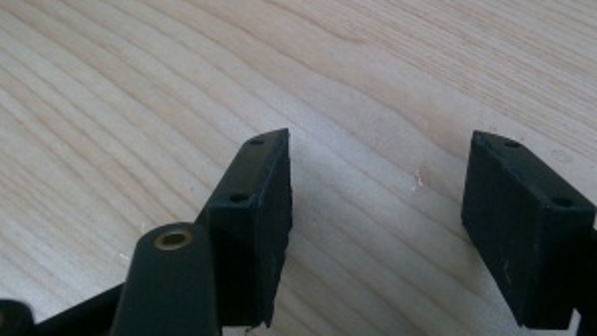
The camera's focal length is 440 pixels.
A string stretched from the surface at <381, 237> to the surface at <321, 245> would measure 1.5 cm.
A string stretched from the surface at <253, 135> to the surface at <227, 161> would measure 1.0 cm.
A string stretched from the surface at <45, 31> to the surface at <205, 253> would measure 12.0 cm.
From where the picture was taken, the surface at <227, 161> is about 11.9 cm away.
The range from the camera to the surface at <45, 31> is 14.5 cm.
Looking at the surface at <205, 253> and the surface at <253, 135>, the one further back is the surface at <253, 135>.
Comparing the surface at <381, 237> and the surface at <173, 69>, the smaller distance from the camera belongs to the surface at <381, 237>.
Seen from the camera, the surface at <321, 245> lies at a depth of 10.7 cm.
